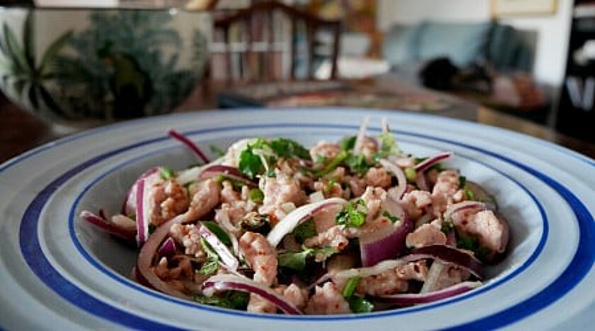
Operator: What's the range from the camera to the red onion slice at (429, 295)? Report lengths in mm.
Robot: Roughly 301 mm.
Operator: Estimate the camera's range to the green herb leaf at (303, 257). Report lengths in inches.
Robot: 12.6 in or so.
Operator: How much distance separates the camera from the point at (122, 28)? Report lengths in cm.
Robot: Approximately 45.7 cm.
